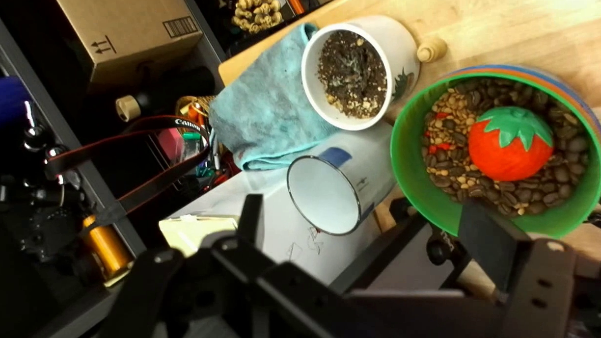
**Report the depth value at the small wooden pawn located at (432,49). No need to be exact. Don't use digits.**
Two hundred fifty-eight millimetres.

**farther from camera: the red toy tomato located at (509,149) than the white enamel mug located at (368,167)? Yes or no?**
No.

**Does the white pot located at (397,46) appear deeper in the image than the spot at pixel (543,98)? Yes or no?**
Yes.

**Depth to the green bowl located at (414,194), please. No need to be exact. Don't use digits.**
Two hundred seventy-one millimetres.

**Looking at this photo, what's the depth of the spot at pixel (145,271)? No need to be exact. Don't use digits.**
Ninety-eight millimetres.

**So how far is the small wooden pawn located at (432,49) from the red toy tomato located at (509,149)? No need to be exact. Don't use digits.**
Ninety-four millimetres.

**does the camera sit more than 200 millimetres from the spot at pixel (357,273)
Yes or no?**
Yes.

